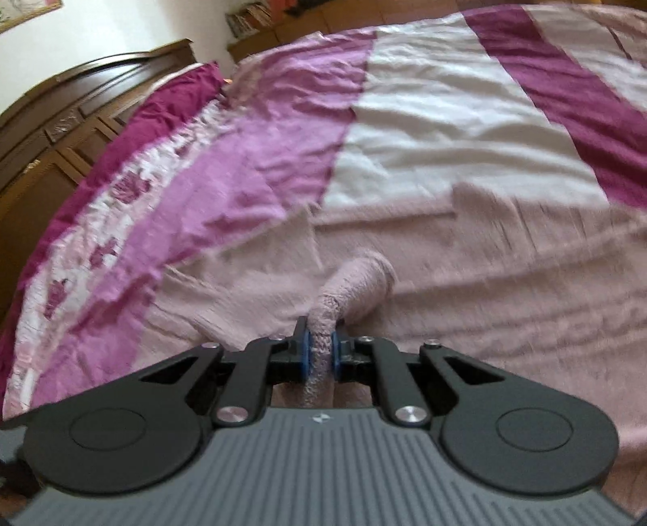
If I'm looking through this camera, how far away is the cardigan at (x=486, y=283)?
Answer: 17.1cm
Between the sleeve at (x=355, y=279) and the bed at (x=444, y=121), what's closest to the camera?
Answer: the sleeve
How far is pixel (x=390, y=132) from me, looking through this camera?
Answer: 37.8cm
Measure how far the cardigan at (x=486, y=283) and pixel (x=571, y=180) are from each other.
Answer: 15.3cm
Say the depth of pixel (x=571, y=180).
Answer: 20.0cm
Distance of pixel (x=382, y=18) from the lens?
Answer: 156.0cm
